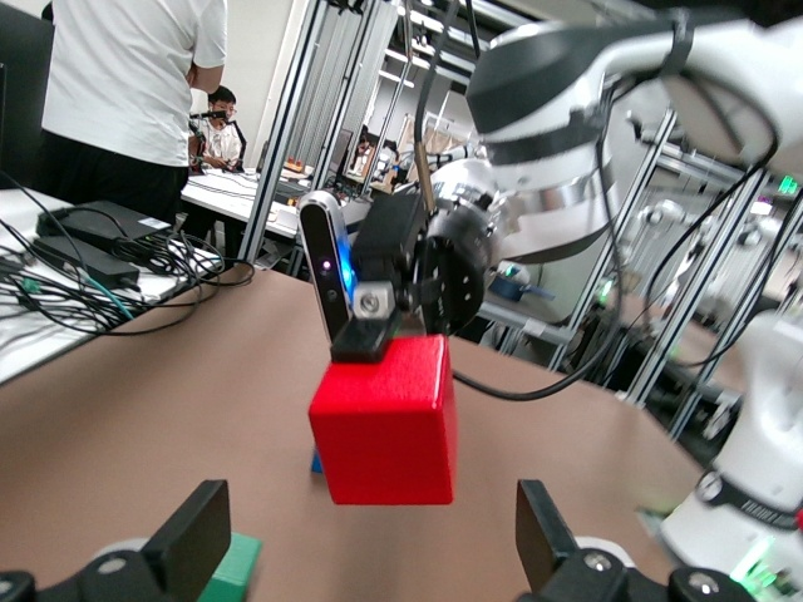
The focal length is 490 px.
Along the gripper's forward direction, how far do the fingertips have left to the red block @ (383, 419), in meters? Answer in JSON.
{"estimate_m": 0.107}
